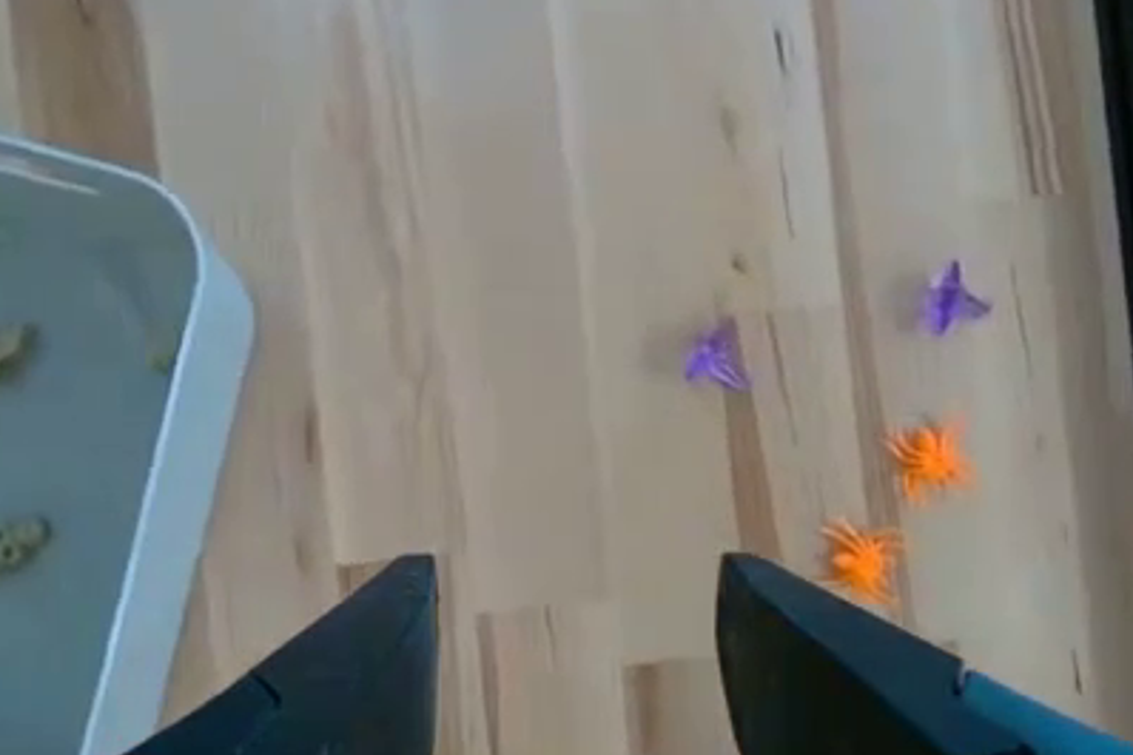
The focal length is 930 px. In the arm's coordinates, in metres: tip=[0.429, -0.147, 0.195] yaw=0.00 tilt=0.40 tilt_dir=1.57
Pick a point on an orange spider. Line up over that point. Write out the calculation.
Orange spider: at (863, 551)
Going straight down, the gripper lands at: (537, 515)
Gap right in the picture ≈ 0.110 m
Gap up in the picture ≈ -0.012 m
Picture right, in the arm's axes = (cos(yaw), sin(yaw)) = (cos(0.00), sin(0.00)) = (1.000, 0.000)
Picture up, in the arm's axes = (-sin(yaw), cos(yaw)) = (0.000, 1.000)
Move = gap right × picture right + gap up × picture up = 0.110 × (1.000, 0.000) + (-0.012) × (0.000, 1.000) = (0.110, -0.012) m
Goal = tip + move = (0.429, -0.147) + (0.110, -0.012) = (0.539, -0.159) m
Length of the move = √(0.110² + (-0.012)²) = 0.111 m
Already lined up (within 0.02 m)? 0.111 ≥ 0.02, so no
